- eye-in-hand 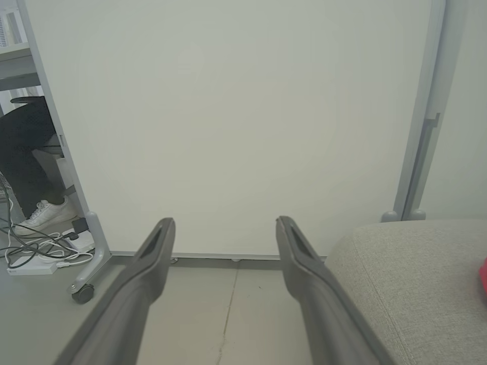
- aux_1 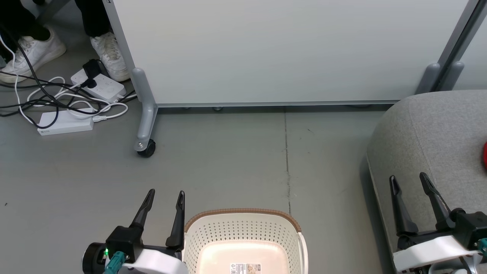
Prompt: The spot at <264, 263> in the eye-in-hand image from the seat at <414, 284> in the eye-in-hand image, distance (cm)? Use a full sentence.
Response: As the crow flies, the spot at <264, 263> in the eye-in-hand image to the seat at <414, 284> in the eye-in-hand image is 58.1cm.

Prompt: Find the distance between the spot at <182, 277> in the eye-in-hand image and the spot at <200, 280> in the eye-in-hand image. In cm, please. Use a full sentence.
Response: The estimated distance from the spot at <200, 280> in the eye-in-hand image to the spot at <182, 277> in the eye-in-hand image is 6.9cm.

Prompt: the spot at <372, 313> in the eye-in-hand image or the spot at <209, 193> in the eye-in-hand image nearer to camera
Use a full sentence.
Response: When the spot at <372, 313> in the eye-in-hand image and the spot at <209, 193> in the eye-in-hand image are compared by distance to the camera, the closer is the spot at <372, 313> in the eye-in-hand image.

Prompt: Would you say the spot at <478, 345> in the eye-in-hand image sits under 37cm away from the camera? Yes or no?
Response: yes

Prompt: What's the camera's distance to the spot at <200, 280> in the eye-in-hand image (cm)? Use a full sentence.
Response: The camera sees the spot at <200, 280> in the eye-in-hand image at a depth of 79.7cm.

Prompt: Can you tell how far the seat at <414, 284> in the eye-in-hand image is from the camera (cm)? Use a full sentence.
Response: The estimated depth of the seat at <414, 284> in the eye-in-hand image from the camera is 31.8cm.

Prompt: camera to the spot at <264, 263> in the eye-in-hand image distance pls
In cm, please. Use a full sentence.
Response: Relative to the camera, the spot at <264, 263> in the eye-in-hand image sits at a depth of 86.0cm.

